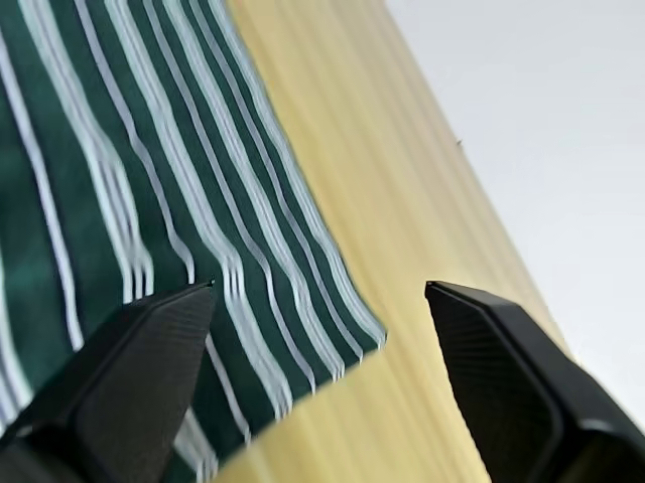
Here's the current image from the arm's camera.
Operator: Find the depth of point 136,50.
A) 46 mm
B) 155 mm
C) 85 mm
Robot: B
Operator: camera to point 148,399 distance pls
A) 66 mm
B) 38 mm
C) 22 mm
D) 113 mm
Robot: A
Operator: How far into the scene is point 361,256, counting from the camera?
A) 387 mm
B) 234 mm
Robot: B
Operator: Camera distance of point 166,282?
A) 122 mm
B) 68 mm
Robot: A
